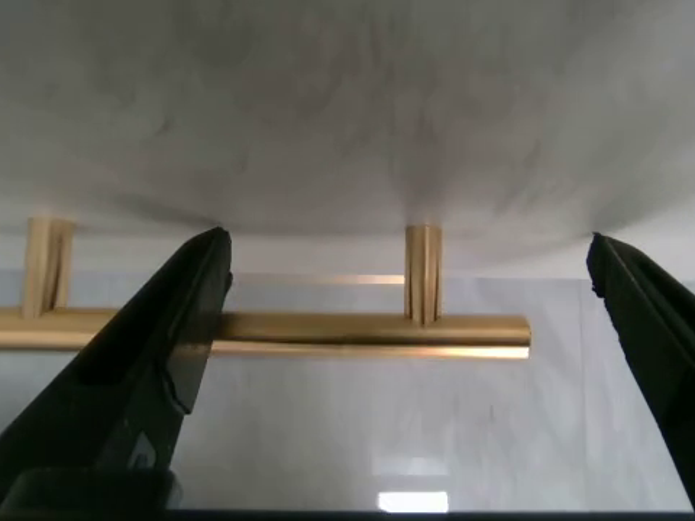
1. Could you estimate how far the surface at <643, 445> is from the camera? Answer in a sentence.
The camera is 531 mm from the surface at <643, 445>.
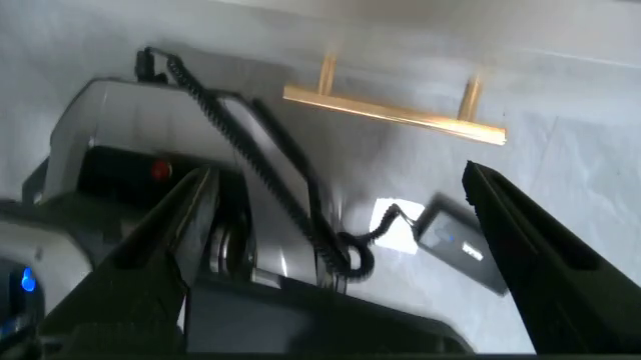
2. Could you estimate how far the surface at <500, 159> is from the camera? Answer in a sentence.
The camera is 522 mm from the surface at <500, 159>.
